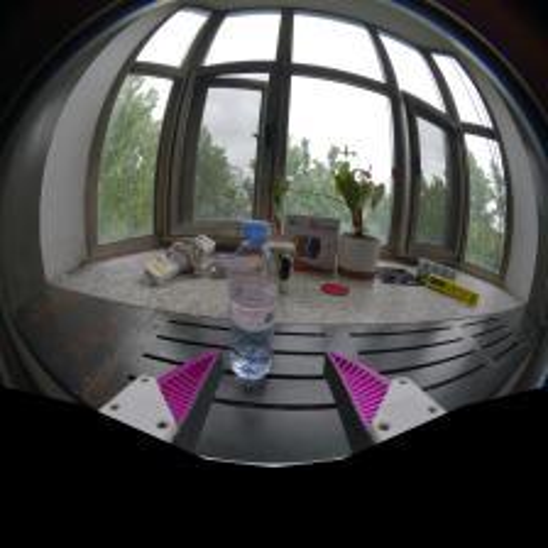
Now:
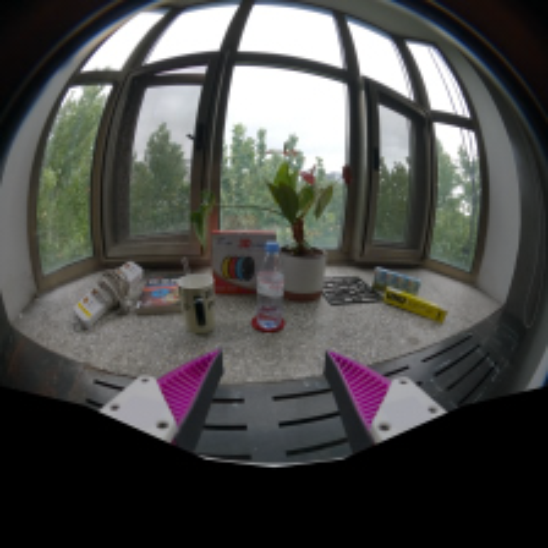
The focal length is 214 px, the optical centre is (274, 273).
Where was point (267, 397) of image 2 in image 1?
[346, 334]
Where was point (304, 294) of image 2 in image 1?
[362, 273]
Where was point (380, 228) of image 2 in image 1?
[421, 233]
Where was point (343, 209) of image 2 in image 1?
[390, 209]
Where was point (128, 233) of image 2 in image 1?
[192, 217]
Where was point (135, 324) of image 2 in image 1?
[211, 283]
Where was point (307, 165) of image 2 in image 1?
[362, 165]
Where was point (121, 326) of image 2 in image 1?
[196, 284]
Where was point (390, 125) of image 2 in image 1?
[427, 140]
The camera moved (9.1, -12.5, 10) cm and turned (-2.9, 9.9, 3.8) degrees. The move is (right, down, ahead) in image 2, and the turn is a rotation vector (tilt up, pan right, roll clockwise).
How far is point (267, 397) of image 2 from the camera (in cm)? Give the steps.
In image 1: (346, 334)
Lens distortion: too large to triangulate
Depth by eye ≈ 33.3 cm
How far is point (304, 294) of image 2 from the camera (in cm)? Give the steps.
In image 1: (362, 273)
Lens distortion: too large to triangulate
Depth by eye ≈ 68.8 cm
